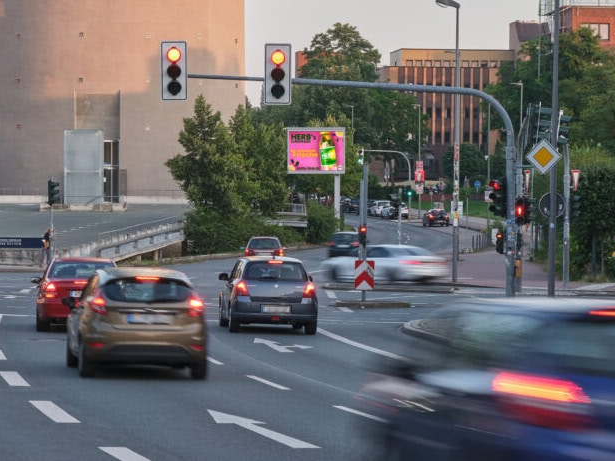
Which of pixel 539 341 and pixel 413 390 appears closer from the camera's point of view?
pixel 539 341

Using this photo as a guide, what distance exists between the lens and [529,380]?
7215 millimetres

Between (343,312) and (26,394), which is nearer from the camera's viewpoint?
(26,394)

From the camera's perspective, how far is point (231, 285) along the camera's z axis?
28791 millimetres

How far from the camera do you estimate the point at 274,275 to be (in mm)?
28337

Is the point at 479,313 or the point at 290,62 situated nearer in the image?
the point at 479,313

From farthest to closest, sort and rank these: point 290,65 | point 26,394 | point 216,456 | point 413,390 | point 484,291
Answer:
point 484,291 → point 290,65 → point 26,394 → point 216,456 → point 413,390

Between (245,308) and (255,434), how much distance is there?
14.9 metres

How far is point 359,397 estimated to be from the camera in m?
10.3

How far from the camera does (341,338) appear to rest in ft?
92.2

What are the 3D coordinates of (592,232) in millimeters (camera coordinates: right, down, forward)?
(11085, 78, 53746)

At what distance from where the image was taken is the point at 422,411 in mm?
8505

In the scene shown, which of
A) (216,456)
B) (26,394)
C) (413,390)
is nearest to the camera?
(413,390)

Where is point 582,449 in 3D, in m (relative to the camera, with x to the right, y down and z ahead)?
(1.34, 1.07, 6.75)

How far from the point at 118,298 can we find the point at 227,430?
4.98m

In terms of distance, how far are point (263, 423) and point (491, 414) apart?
6.90m

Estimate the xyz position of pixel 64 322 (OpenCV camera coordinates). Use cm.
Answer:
(-501, 190, 2810)

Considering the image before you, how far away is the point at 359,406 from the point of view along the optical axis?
15.7 m

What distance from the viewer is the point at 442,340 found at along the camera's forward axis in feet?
28.4

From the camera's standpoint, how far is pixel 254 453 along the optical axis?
11.9 metres

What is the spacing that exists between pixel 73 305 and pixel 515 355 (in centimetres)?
1356

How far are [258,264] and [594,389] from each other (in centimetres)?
2155

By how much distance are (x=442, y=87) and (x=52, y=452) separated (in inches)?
712
